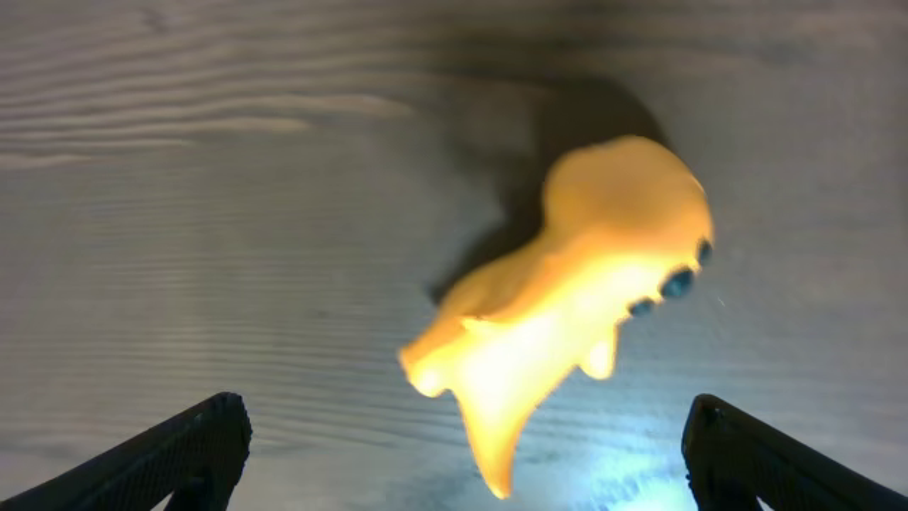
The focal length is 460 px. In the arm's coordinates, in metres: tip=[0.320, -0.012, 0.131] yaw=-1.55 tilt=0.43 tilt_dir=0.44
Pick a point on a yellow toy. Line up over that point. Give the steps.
Yellow toy: at (534, 311)
Spot straight below the gripper: (492, 335)
Error right in the image ≈ 0.015 m
Error up in the image ≈ 0.011 m
Image right, in the arm's axes = (cos(yaw), sin(yaw)) = (cos(-1.55), sin(-1.55)) = (0.021, -1.000)
Image up, in the arm's axes = (-sin(yaw), cos(yaw)) = (1.000, 0.021)
Move = error right × image right + error up × image up = 0.015 × (0.021, -1.000) + 0.011 × (1.000, 0.021) = (0.011, -0.015) m
Goal = tip + move = (0.320, -0.012) + (0.011, -0.015) = (0.331, -0.027) m
Length of the move = √(0.011² + (-0.015)²) = 0.019 m
Lined up to begin with (within 0.02 m)? 0.019 < 0.02, so yes
